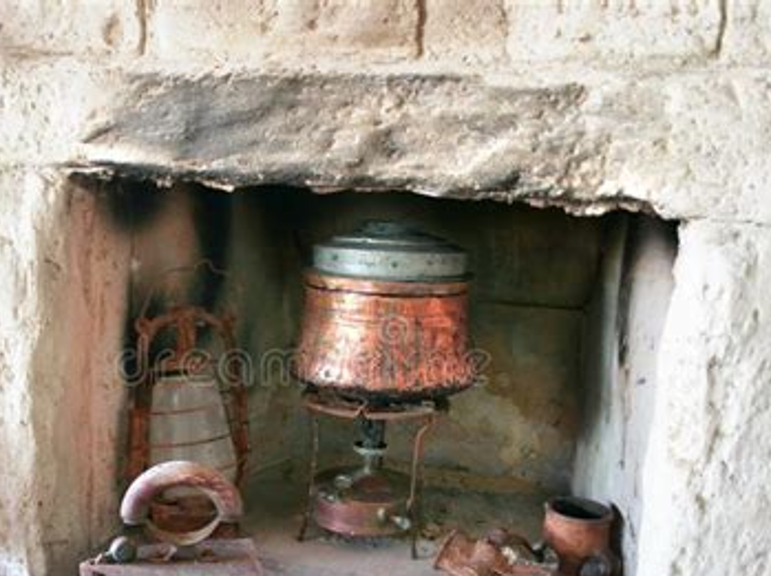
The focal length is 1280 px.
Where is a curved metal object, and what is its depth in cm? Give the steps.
Location: (182, 480)
Edges: (122, 499), (241, 499)
Size in pixels = 241 − 122 = 119 px
Physical size ≈ 14.3 cm
Depth = focal length × physical size ÷ size in pixels = 1280 × 14.3 ÷ 119 = 153.8 cm
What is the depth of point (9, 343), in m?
1.57
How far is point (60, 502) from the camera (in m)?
1.63
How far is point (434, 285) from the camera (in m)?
1.62
